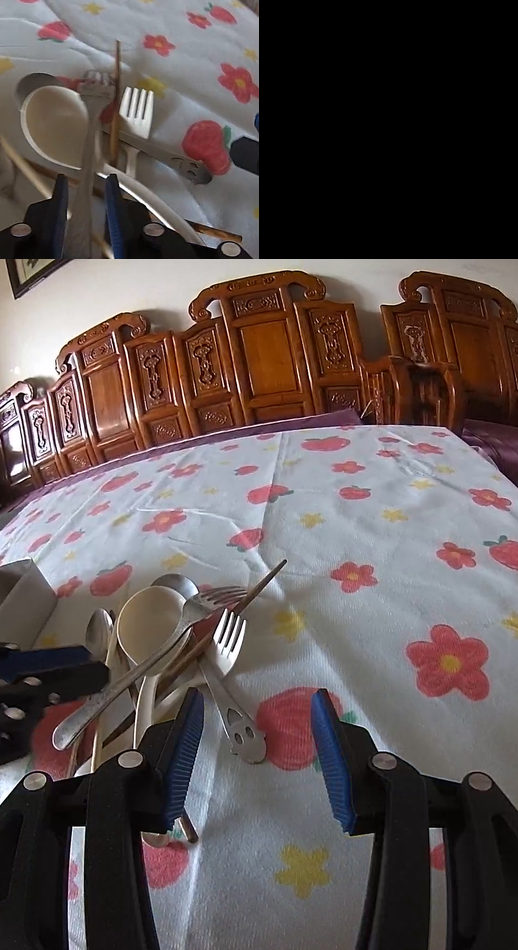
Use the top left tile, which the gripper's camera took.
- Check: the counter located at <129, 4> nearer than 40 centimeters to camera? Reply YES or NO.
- YES
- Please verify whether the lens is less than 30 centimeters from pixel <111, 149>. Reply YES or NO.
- YES
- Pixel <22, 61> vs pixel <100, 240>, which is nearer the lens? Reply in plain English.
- Between pixel <100, 240> and pixel <22, 61>, the nearer to the camera turns out to be pixel <100, 240>.
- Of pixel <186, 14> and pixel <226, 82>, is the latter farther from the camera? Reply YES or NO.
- NO
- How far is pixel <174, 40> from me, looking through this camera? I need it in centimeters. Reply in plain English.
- The distance from the camera to pixel <174, 40> is 26.9 centimeters.
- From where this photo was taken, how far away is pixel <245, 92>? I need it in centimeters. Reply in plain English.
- Pixel <245, 92> appears at a camera distance of 24.8 centimeters.
